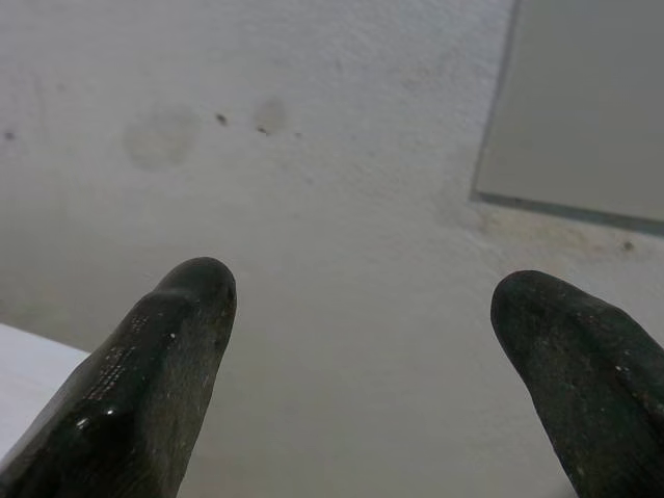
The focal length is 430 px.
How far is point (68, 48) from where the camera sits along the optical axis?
324mm

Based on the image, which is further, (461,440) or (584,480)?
(461,440)

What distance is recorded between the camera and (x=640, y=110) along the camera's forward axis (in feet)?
0.70

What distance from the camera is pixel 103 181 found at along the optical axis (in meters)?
0.36

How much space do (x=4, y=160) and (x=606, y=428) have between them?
493 mm

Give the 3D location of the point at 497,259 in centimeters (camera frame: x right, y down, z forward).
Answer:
(10.7, 0.7, 27.1)

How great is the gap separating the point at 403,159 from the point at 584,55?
0.356 feet

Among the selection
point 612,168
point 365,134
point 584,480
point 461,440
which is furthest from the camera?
point 461,440

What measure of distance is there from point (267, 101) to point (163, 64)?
0.09 meters

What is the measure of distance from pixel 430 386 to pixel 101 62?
0.35 meters

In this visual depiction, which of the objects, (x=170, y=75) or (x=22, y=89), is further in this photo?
(x=22, y=89)

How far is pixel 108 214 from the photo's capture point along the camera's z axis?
37.6 cm

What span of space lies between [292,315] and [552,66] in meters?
0.25

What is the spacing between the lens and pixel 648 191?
22.6cm

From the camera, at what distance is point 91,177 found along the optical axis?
366 millimetres

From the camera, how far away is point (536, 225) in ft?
0.83

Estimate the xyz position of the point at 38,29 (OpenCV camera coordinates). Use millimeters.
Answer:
(-226, -169, 326)

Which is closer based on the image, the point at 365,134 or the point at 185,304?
the point at 185,304

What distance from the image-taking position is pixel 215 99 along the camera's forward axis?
297 mm

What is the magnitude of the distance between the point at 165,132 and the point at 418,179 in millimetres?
195

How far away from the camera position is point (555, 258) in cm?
25.8

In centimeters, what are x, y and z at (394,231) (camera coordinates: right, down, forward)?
(4.3, -1.2, 28.9)

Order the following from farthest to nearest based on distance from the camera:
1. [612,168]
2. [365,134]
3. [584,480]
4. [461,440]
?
[461,440] → [365,134] → [612,168] → [584,480]
